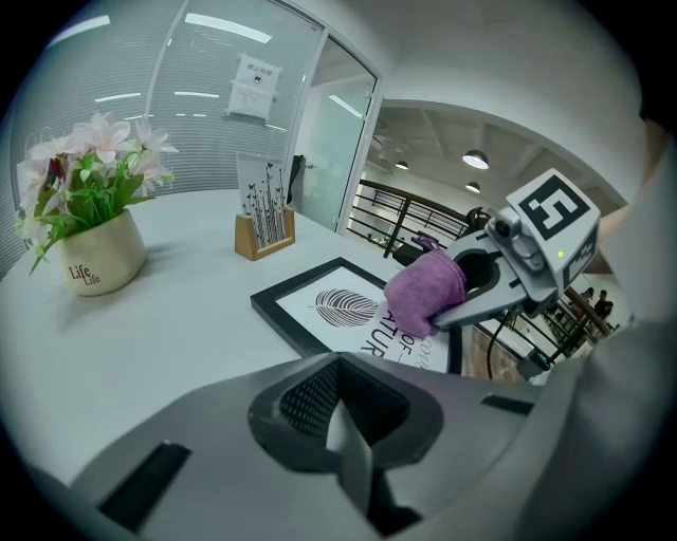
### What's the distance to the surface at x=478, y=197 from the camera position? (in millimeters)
About 2754 mm.

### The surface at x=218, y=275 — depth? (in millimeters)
Its depth is about 169 mm.

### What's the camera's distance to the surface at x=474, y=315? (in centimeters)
About 12.3 cm.

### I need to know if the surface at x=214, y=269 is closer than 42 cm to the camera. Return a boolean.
True

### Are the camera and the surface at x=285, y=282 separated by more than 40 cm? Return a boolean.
False

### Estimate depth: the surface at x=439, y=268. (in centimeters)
The surface at x=439, y=268 sits about 13.2 cm away.

